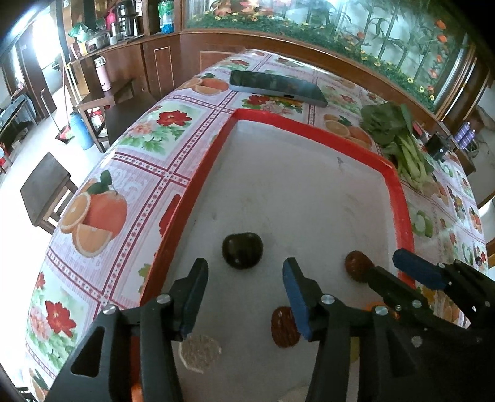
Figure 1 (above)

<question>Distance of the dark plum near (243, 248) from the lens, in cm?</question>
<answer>12.1</answer>
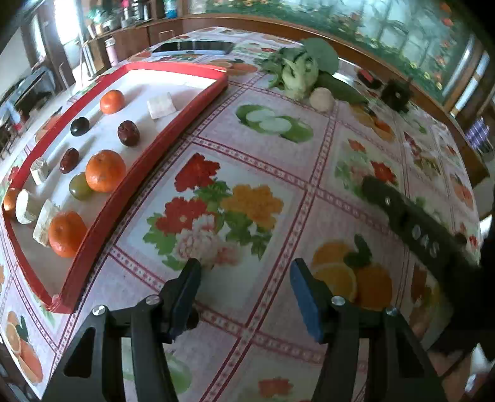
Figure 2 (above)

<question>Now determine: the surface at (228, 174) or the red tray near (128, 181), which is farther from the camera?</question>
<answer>surface at (228, 174)</answer>
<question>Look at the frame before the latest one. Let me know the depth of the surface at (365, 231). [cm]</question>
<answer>15.9</answer>
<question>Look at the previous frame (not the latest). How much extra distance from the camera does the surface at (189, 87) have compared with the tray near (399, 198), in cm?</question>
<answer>7.6</answer>
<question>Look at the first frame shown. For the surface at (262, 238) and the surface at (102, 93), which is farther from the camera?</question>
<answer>surface at (102, 93)</answer>
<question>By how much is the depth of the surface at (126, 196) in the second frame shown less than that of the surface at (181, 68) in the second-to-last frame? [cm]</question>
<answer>81.7</answer>
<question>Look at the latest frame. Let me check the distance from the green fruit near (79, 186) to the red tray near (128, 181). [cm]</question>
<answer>5.9</answer>
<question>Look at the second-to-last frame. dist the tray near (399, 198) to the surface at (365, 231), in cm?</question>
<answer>6.3</answer>
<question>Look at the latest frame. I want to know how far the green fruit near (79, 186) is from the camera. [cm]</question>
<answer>12.0</answer>
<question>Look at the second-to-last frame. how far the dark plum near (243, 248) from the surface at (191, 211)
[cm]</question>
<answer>5.0</answer>
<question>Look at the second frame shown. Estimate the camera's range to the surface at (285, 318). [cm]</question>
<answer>11.1</answer>
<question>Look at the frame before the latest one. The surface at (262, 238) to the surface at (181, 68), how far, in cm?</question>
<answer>133.4</answer>
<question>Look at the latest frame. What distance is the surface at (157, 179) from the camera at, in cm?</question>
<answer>15.1</answer>
